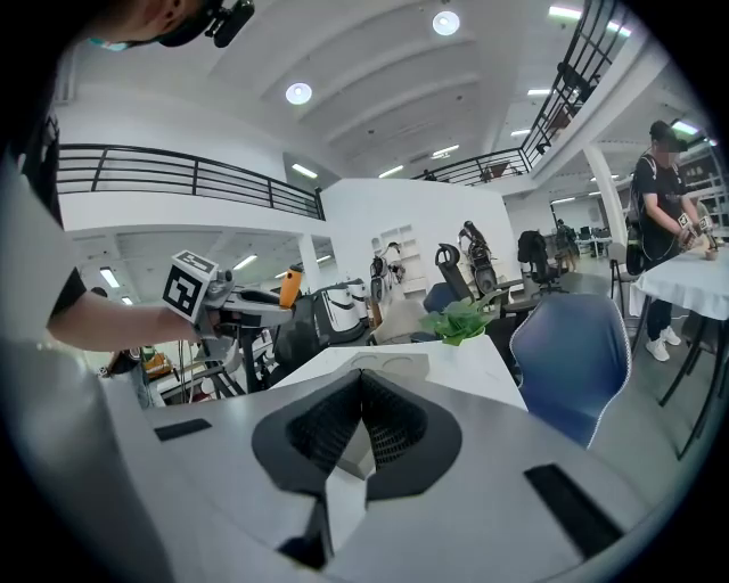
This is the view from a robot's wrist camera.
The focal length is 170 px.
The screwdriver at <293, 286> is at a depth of 25.4cm.
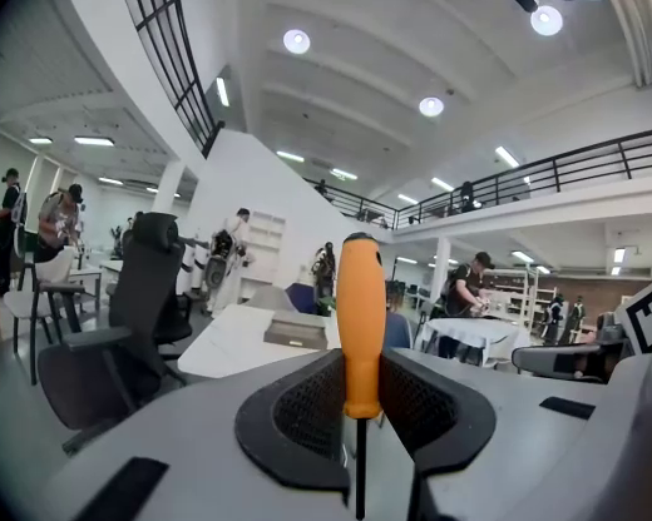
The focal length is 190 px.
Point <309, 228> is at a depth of 402.3cm.
